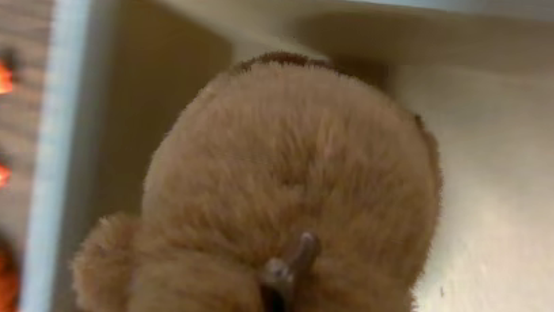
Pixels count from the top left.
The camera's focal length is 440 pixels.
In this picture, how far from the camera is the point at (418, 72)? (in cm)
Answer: 17 centimetres from the camera.
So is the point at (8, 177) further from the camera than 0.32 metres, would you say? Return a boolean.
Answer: False
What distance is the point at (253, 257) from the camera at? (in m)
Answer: Somewhere near 0.07 metres.
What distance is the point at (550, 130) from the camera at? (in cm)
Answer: About 16 centimetres from the camera.
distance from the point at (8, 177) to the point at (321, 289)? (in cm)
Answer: It's about 20 centimetres.
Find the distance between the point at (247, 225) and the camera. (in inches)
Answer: 3 inches or so.
